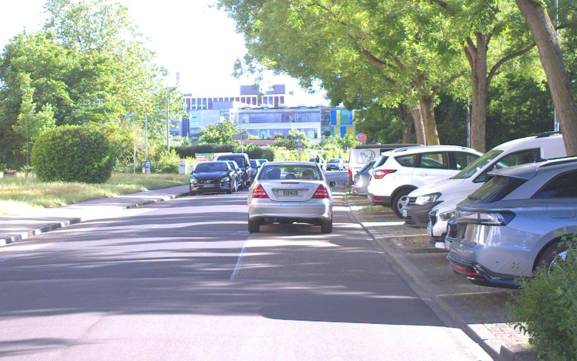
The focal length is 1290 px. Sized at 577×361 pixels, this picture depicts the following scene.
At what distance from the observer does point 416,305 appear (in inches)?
573

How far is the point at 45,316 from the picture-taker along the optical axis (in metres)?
13.1

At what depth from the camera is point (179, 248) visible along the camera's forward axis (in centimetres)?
2316

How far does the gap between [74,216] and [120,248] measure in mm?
13227

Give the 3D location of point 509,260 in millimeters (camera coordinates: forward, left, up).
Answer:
(13153, -2240, -802)

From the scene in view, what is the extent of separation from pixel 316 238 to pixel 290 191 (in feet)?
5.95

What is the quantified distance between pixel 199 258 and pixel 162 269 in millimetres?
1807

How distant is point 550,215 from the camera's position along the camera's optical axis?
13.1 metres

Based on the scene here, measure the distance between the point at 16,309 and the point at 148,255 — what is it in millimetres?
7603

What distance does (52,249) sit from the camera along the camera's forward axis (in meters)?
23.7

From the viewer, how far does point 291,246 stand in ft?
77.4

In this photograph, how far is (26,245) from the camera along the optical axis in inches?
1010

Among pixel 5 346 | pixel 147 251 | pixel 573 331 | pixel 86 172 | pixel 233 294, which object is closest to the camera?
pixel 573 331

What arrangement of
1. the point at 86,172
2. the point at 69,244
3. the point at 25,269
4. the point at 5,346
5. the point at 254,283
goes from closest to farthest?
the point at 5,346 → the point at 254,283 → the point at 25,269 → the point at 69,244 → the point at 86,172

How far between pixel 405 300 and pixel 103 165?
144 ft

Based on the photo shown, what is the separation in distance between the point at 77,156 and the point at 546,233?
46.0 m

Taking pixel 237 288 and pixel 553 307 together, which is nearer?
pixel 553 307

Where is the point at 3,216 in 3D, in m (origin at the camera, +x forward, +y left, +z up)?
(32.80, 7.26, -0.91)

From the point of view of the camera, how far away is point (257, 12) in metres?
31.4

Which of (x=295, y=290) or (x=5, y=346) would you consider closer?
(x=5, y=346)

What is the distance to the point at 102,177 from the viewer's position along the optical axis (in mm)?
57774

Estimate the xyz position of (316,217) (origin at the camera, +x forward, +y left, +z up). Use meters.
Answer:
(24.41, -0.53, -0.69)

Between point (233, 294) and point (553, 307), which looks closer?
point (553, 307)
